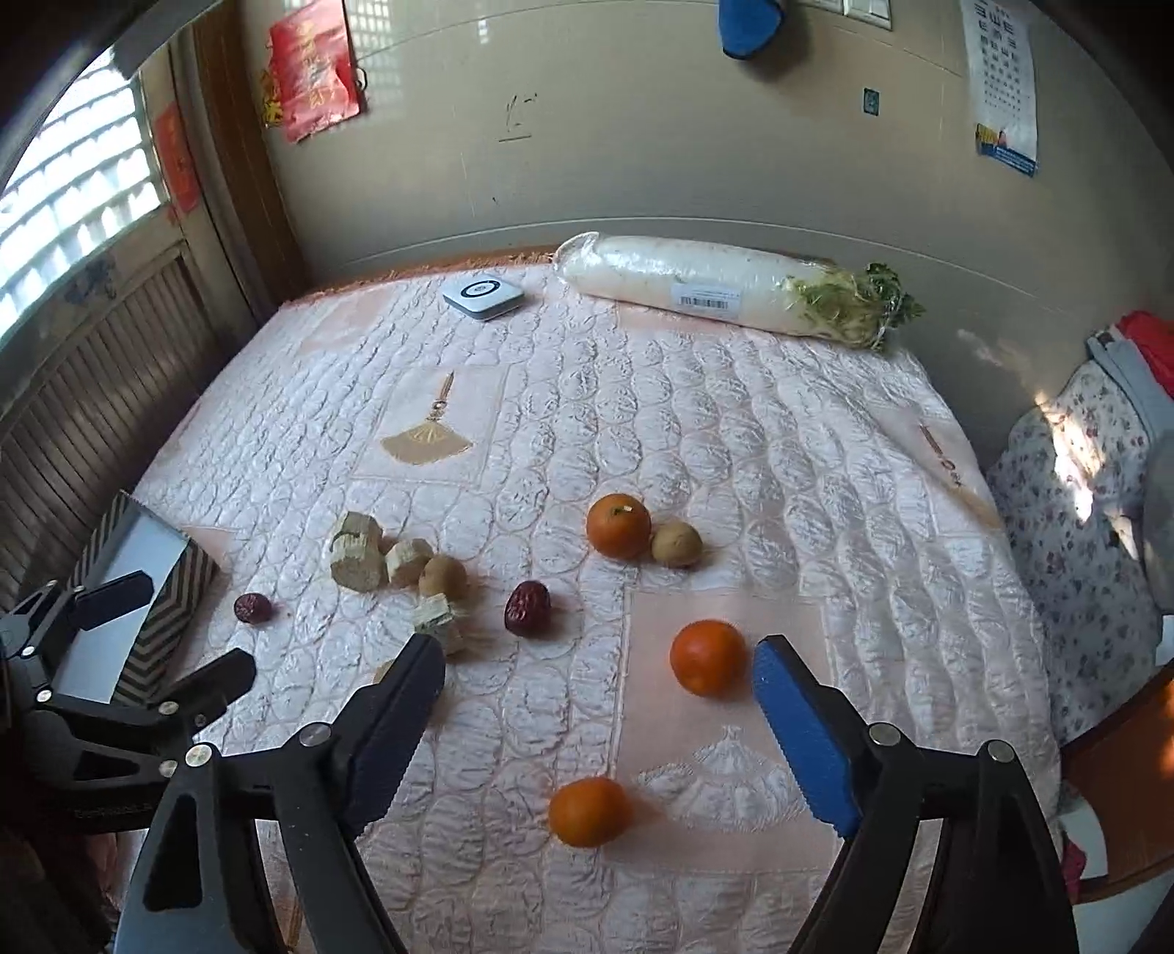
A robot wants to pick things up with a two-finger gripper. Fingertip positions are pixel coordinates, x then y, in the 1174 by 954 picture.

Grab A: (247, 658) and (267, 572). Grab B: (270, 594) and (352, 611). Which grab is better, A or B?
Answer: A

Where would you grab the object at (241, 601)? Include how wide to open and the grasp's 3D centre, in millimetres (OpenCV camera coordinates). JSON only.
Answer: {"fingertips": [[252, 641], [260, 588]], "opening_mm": 38, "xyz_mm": [-211, 58, 224]}

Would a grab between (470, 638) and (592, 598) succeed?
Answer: No

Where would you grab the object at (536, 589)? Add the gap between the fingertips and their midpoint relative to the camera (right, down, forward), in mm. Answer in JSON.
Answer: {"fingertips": [[519, 567], [544, 663]], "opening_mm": 55, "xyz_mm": [-29, 44, 216]}

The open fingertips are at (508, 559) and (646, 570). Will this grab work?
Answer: No

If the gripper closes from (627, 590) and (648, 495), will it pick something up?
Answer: Yes

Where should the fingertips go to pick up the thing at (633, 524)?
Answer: [[637, 580], [650, 503]]

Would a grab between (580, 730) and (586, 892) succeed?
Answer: Yes

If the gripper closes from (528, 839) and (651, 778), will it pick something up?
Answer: Yes

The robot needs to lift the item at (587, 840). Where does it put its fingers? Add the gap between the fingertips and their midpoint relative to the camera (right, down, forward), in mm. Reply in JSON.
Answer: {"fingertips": [[577, 757], [602, 867]], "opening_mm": 50, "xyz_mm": [0, 117, 156]}

